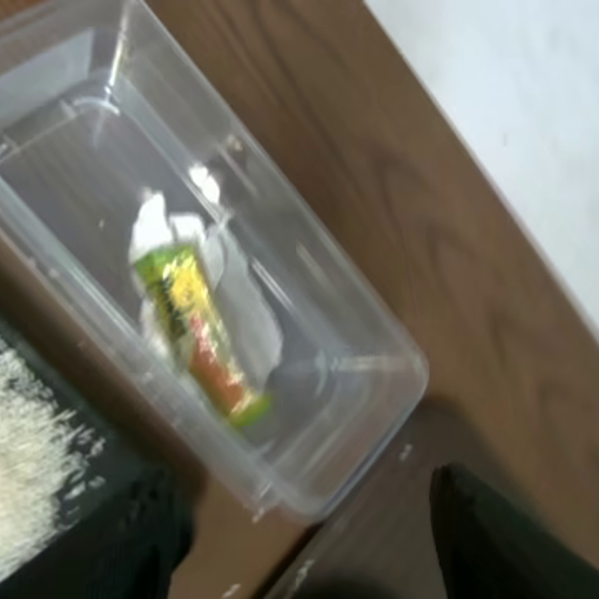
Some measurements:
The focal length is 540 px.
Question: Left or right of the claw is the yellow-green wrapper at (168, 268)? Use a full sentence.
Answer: To reach the yellow-green wrapper at (168, 268), the hand has to go left.

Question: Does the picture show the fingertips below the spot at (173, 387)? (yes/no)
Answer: Yes.

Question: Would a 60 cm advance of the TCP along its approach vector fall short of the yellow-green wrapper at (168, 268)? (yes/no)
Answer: no

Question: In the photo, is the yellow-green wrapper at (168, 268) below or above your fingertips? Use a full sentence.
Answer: In the photo, the yellow-green wrapper at (168, 268) is above the fingertips.

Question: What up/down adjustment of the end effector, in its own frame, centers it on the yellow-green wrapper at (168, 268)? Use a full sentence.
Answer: The up/down move of the end effector in its own frame that lines it up with the yellow-green wrapper at (168, 268) is 6.7 cm down.

